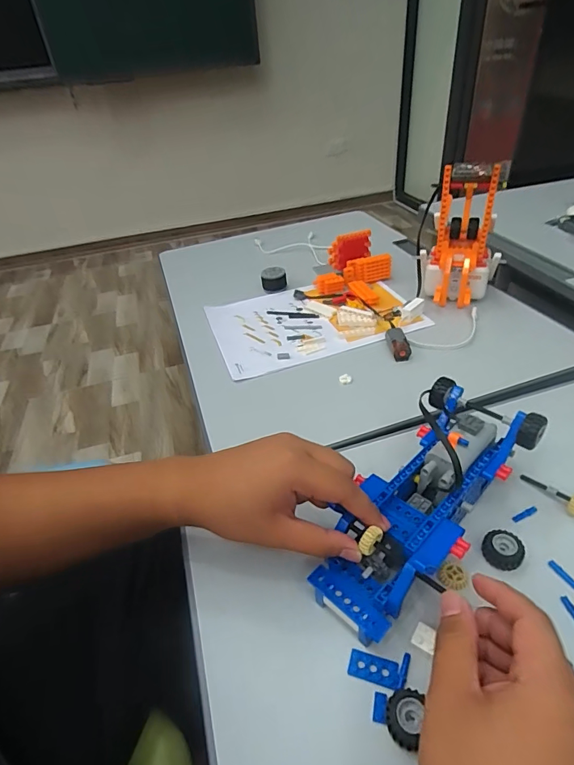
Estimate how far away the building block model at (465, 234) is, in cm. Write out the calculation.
Opposite edges: (447, 165), (445, 305)
Actual size ≈ 19.7 cm
Apparent size = √((447 - 445)² + (305 - 165)²) = 140 px
Focal length ≈ 440 px
Depth = focal length · actual size / apparent size = 440 · 19.7 / 140 = 61.9 cm
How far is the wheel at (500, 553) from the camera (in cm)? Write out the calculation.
Opposite edges: (480, 550), (525, 550)
Actual size ≈ 3.5 cm
Apparent size = 525 - 480 = 45 px
Depth = focal length · actual size / apparent size = 440 · 3.5 / 45 = 34.2 cm
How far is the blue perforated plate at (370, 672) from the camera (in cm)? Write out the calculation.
Opposite edges: (348, 661), (399, 678)
Actual size ≈ 3.6 cm
Apparent size = √((399 - 348)² + (678 - 661)²) = 54 px
Depth = focal length · actual size / apparent size = 440 · 3.6 / 54 = 29.3 cm
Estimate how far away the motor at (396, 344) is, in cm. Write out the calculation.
Opposite edges: (390, 327), (407, 361)
Actual size ≈ 4.9 cm
Apparent size = √((407 - 390)² + (361 - 327)²) = 38 px
Depth = focal length · actual size / apparent size = 440 · 4.9 / 38 = 56.7 cm
